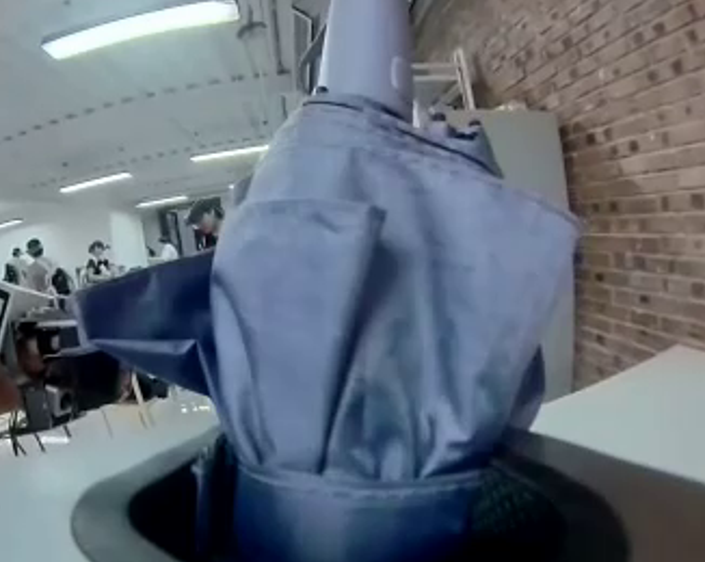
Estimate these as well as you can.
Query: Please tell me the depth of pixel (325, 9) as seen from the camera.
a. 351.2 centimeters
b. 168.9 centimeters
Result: b
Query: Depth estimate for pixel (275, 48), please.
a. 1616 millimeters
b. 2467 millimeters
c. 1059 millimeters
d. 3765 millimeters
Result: b
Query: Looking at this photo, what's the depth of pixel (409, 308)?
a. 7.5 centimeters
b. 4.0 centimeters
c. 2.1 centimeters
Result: a
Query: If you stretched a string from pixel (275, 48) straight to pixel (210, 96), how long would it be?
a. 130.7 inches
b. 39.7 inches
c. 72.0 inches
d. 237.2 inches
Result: b
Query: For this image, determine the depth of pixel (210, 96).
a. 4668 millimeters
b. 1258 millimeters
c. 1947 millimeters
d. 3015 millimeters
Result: d
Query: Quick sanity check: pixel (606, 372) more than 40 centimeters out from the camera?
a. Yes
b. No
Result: a
